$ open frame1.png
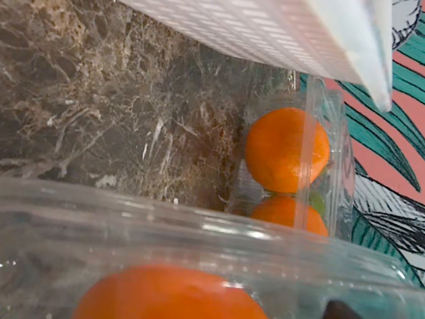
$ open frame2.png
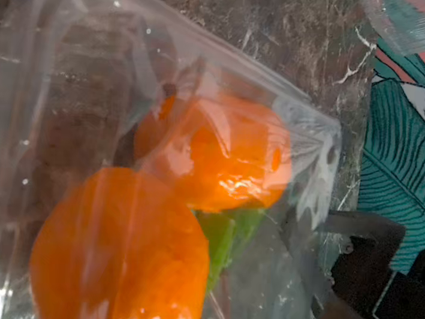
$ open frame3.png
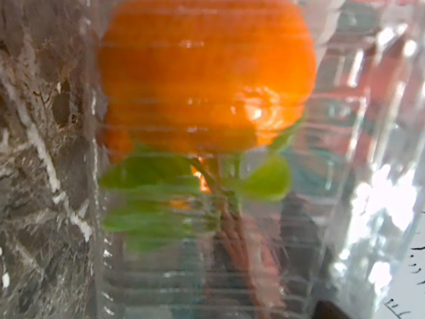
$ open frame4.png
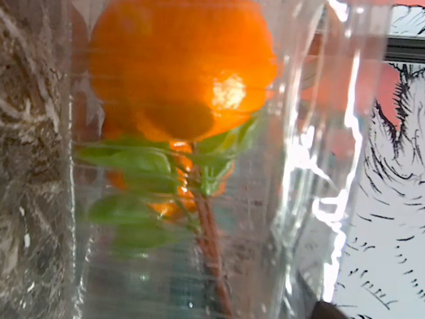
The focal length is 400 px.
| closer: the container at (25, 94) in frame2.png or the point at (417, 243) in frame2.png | the container at (25, 94) in frame2.png |
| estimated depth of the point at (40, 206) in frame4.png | 0.143 metres |
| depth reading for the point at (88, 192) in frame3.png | 0.191 metres |
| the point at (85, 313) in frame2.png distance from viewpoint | 0.119 metres |
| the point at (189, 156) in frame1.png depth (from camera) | 0.264 metres |
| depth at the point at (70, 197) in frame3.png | 0.168 metres |
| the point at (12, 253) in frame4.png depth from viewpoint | 0.127 metres |
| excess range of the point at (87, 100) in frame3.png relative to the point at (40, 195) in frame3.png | 0.030 metres |
